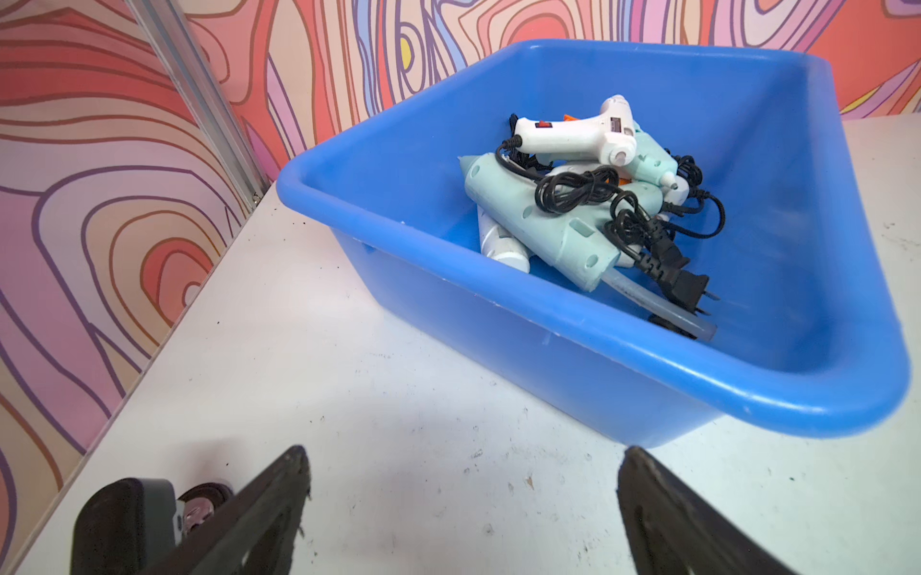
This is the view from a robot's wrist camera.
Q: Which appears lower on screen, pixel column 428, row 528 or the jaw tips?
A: Pixel column 428, row 528 is lower in the picture.
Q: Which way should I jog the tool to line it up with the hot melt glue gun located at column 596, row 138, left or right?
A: The hot melt glue gun located at column 596, row 138? right.
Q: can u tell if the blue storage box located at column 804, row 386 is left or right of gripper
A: Going by the photo, right.
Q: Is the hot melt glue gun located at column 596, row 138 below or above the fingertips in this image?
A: The hot melt glue gun located at column 596, row 138 appears above the fingertips in the image.
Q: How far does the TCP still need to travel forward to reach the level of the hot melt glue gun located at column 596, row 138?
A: 25.4 cm.
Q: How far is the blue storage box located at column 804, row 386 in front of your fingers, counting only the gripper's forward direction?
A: 0.7 cm more.
